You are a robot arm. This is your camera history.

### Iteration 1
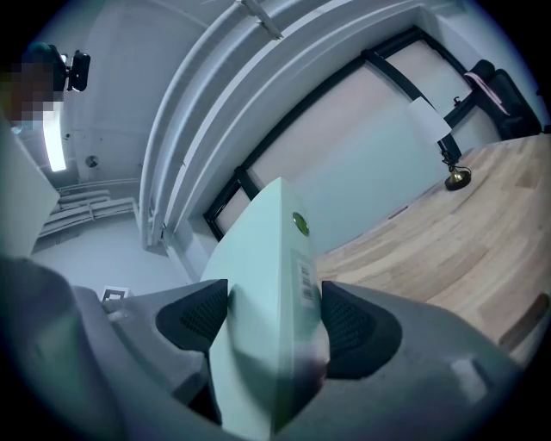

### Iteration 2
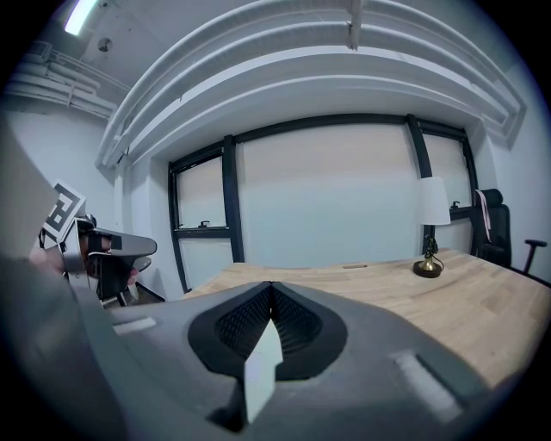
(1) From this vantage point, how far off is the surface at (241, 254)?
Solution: Maybe 107.5 cm.
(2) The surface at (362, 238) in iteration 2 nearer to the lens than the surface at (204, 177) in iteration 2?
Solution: Yes.
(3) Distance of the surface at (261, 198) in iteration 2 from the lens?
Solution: Somewhere near 103.8 cm.
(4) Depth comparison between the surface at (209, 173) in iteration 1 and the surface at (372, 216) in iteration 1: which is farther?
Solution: The farther one is the surface at (209, 173) in iteration 1.
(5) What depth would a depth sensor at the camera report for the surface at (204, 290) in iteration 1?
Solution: Approximately 6.4 cm.
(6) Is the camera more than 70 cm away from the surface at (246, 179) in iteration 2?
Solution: Yes.
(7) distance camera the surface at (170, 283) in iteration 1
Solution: Approximately 162.3 cm.
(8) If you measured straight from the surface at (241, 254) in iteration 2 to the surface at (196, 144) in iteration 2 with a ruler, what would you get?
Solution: Straight line: 111.3 cm.
